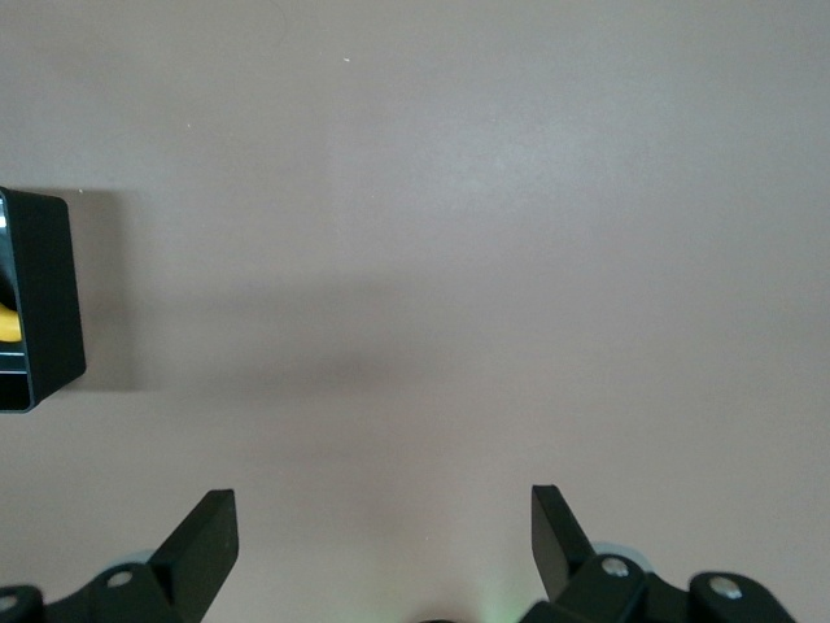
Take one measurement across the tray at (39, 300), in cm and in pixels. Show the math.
Actual size ≈ 22.7 cm
Edges: (42, 195), (42, 400)
Size in pixels = 400 - 195 = 205 px
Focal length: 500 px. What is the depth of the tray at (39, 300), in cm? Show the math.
Distance from the camera = focal length · actual size / size in pixels = 500 · 22.7 / 205 = 55.4 cm
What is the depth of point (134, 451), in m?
0.666
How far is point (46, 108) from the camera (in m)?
0.584
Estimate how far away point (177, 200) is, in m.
0.600
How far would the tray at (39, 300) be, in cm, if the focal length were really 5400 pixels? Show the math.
Distance from the camera = focal length · actual size / size in pixels = 5400 · 22.7 / 205 = 598.0 cm
